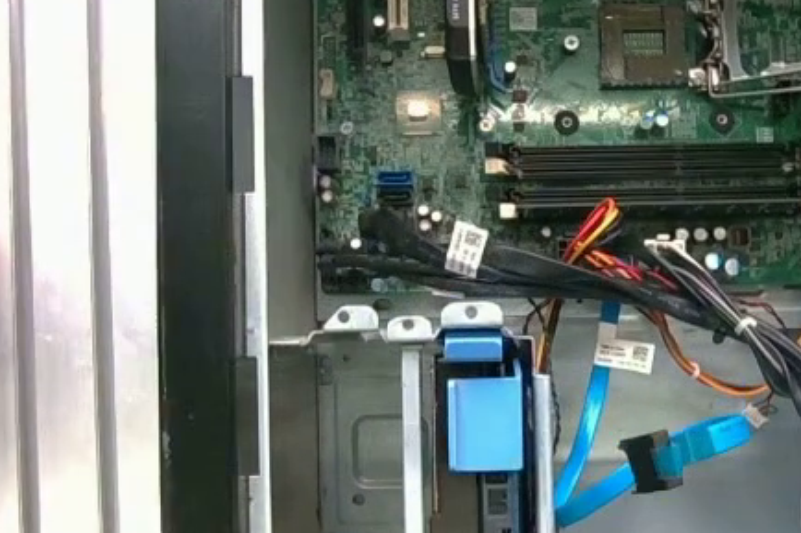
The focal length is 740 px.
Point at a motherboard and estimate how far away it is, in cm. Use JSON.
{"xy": [515, 41], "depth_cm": 35.3}
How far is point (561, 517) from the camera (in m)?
0.265
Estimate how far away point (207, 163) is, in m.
0.192
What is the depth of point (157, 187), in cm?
19.1
